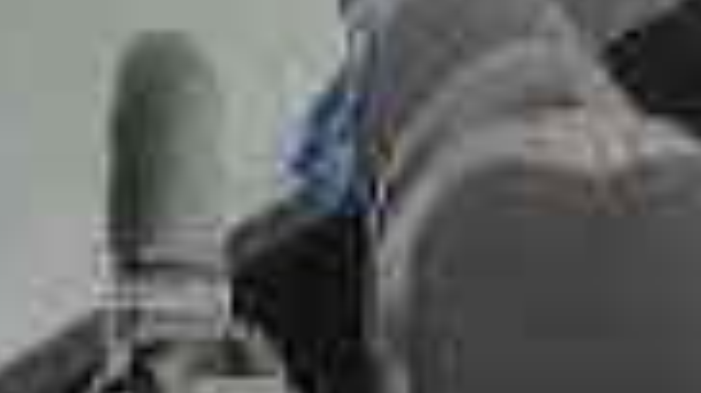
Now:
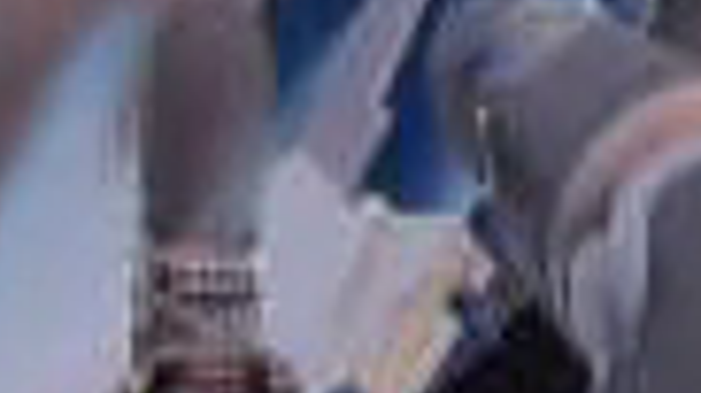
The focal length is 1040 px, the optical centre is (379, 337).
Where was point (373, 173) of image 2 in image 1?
out of view
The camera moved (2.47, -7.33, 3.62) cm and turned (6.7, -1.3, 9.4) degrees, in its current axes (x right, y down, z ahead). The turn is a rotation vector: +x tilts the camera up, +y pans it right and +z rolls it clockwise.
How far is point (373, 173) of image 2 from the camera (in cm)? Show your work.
Same point in image 1: out of view, so can't triangulate
Estimated depth ≈ 18.1 cm
